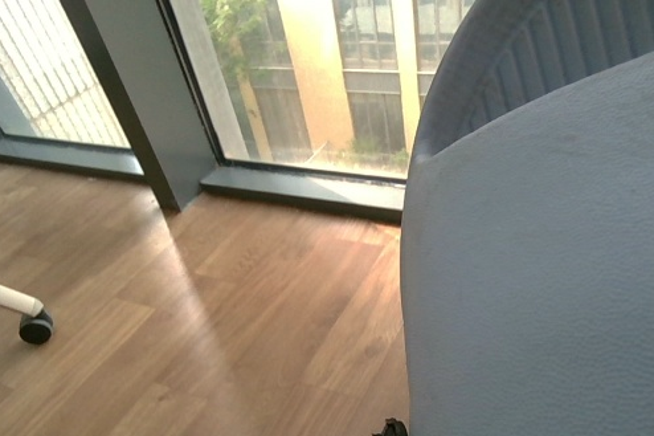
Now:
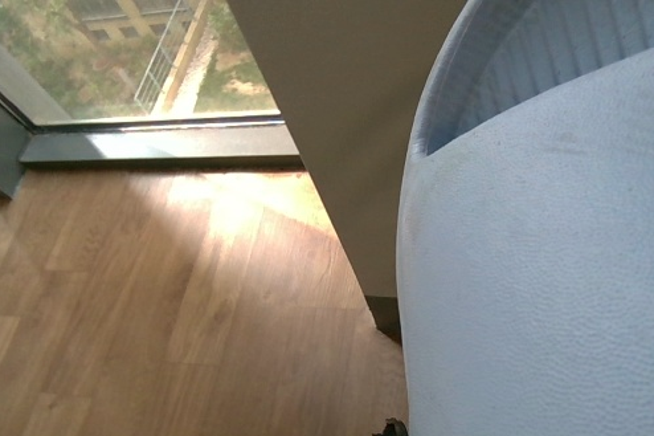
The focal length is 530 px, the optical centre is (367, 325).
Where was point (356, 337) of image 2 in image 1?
hidden
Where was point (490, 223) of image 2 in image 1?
moved
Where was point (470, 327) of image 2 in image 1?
moved
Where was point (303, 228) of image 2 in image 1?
hidden
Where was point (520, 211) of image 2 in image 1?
moved
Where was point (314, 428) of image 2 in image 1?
out of view
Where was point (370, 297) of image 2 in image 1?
hidden
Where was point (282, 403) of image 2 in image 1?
out of view
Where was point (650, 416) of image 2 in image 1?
moved
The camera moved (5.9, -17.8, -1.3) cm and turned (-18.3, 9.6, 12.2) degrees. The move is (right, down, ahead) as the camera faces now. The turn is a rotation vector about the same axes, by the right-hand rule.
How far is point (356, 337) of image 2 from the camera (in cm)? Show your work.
In image 1: hidden, so can't triangulate
Estimated depth ~ 73.7 cm
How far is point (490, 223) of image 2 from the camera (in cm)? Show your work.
In image 1: it moved, so can't triangulate
Estimated depth ~ 7.1 cm
